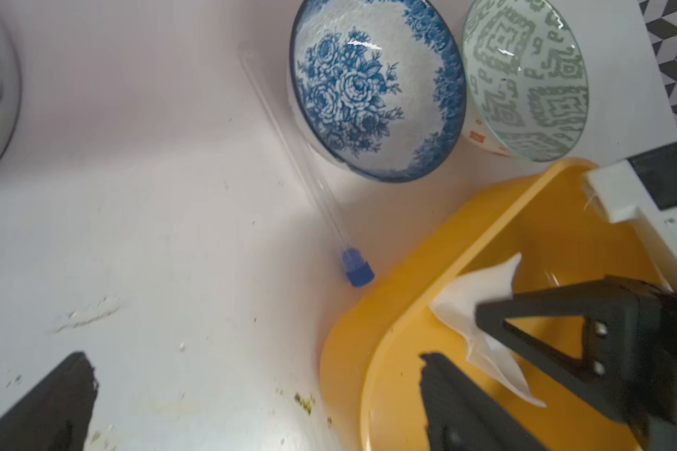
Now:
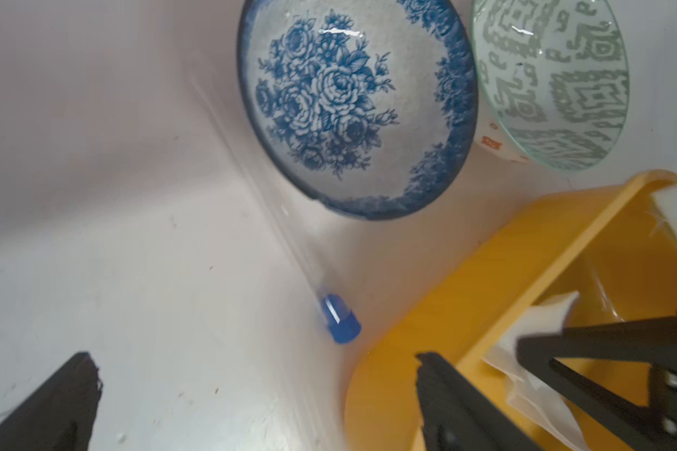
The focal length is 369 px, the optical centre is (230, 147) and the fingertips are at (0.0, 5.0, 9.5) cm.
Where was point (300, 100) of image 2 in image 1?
[326, 96]
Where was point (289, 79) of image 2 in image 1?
[319, 79]
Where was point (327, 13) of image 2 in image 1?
[350, 29]
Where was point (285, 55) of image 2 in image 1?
[316, 60]
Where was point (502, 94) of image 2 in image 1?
[489, 104]
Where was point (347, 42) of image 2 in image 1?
[364, 53]
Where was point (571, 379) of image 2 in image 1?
[522, 338]
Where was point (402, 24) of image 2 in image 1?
[409, 40]
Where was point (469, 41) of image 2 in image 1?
[460, 56]
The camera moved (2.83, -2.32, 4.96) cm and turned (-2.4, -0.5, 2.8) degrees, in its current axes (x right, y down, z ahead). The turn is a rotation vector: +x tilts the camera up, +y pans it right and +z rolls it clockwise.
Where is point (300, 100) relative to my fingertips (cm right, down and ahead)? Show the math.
In image 1: (326, 96)
Lens distortion: small
With the camera's turn undone = (326, 96) rotated by (2.4, 0.5, -2.8) degrees = (327, 75)
Parallax in x = 327 - 300 = 27 px
Pixels from centre = 327 - 230 = 97 px
Depth = (focal length * move right - pixels from centre * move ahead) / parallax = (369 * 2.83 - 97 * 4.96) / 27 = (1044.27 - 481.12) / 27 = 563.15 / 27 = 20.9 cm
Right of the camera ≈ 3.9 cm
Down from the camera ≈ -2.4 cm
Offset = (right, down, depth) - fingertips = (3.9, -2.4, 20.9) - (0.0, 5.0, 9.5) = (3.9, -7.4, 11.4) cm
If I closed now, would that point be between the fingertips? no
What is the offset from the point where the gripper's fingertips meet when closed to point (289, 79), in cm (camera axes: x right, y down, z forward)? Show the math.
In image 1: (319, 79)
Lens distortion: small
With the camera's turn undone = (319, 79) rotated by (2.4, 0.5, -2.8) degrees = (319, 58)
Parallax in x = 319 - 289 = 30 px
Pixels from centre = 319 - 230 = 89 px
Depth = (focal length * move right - pixels from centre * move ahead) / parallax = (369 * 2.83 - 89 * 4.96) / 30 = (1044.27 - 441.44) / 30 = 602.83 / 30 = 20.1 cm
Right of the camera ≈ 3.2 cm
Down from the camera ≈ -3.5 cm
Offset = (right, down, depth) - fingertips = (3.2, -3.5, 20.1) - (0.0, 5.0, 9.5) = (3.2, -8.5, 10.6) cm
If I closed now, would that point be between the fingertips? no
